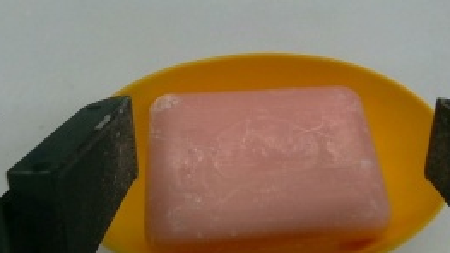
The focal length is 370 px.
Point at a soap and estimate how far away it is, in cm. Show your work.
Location: (266, 178)
Edges: (148, 177), (379, 166)
Size in pixels = √((379 − 148)² + (177 − 166)²) = 231 px
Actual size ≈ 7.3 cm
Distance = focal length × actual size ÷ size in pixels = 370 × 7.3 ÷ 231 = 11.7 cm
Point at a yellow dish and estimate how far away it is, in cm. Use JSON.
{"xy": [399, 113], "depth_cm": 13.7}
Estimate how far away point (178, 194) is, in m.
0.112
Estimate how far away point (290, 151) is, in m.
0.120
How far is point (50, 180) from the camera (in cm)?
6.2
